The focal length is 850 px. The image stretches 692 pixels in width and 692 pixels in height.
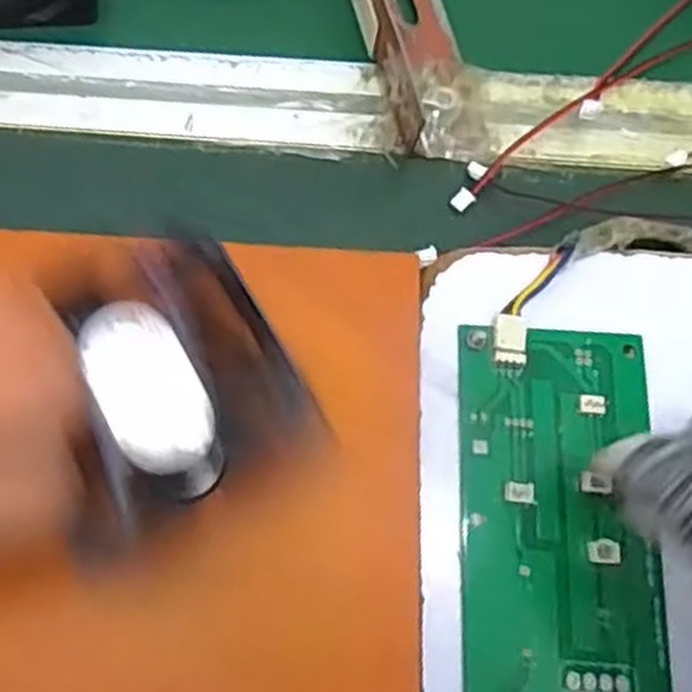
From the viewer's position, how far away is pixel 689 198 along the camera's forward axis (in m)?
0.357

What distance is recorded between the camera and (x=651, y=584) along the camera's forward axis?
0.297 m

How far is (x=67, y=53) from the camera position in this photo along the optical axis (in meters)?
0.346

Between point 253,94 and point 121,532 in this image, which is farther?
point 253,94

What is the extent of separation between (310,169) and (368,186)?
2.5 cm

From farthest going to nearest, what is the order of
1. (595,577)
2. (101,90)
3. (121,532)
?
1. (101,90)
2. (595,577)
3. (121,532)

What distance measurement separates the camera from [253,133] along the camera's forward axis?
13.72 inches

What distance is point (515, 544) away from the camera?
296 mm

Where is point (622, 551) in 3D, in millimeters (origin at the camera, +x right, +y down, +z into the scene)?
(88, 66, 295)

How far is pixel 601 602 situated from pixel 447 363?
3.58 inches

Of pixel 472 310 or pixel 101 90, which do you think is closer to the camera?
pixel 472 310

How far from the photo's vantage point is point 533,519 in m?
0.299

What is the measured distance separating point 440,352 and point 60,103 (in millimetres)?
190

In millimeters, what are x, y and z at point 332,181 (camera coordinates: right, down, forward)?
(-6, -68, 347)

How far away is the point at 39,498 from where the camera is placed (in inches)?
7.86

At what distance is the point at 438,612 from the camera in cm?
28.9

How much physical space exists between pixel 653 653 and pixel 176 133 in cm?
25.6

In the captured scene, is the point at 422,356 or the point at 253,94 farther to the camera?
the point at 253,94

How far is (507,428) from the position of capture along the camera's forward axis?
1.002 feet

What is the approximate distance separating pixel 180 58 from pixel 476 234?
0.482ft

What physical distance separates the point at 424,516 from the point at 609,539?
60 millimetres

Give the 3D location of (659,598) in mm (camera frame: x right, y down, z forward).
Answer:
(100, 81, 297)

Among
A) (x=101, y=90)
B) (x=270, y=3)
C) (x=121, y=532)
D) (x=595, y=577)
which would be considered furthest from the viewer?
(x=270, y=3)
